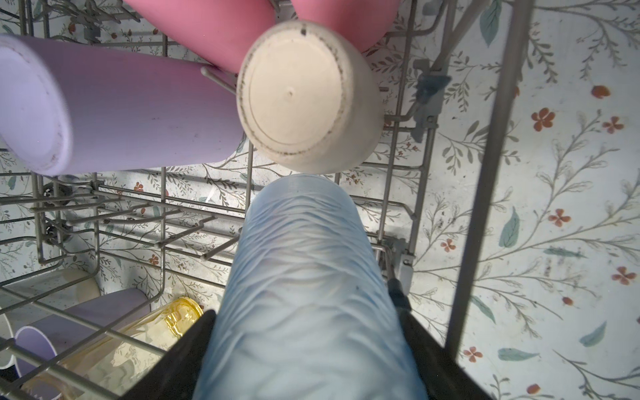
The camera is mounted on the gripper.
Q: fingertips—the dish rack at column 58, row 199 distance?
A: roughly 427 millimetres
Q: left/right distance from the fingertips to the beige cup at column 310, row 102
A: 2 millimetres to the right
Q: how far is the beige cup at column 310, row 102 off the gripper line vertically in the hand cam
A: 78 millimetres up
Q: Determine if the end effector, advanced 23 millimetres along its pointing direction, would still be short of the beige cup at column 310, row 102. Write 1 for yes and 0 for no.
A: 1
